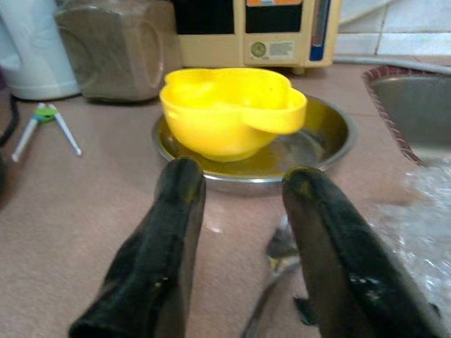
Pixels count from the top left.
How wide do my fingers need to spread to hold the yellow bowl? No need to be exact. ~10 centimeters.
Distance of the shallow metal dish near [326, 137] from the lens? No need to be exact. ~25 centimeters.
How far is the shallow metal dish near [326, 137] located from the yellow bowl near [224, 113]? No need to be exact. ~11 centimeters.
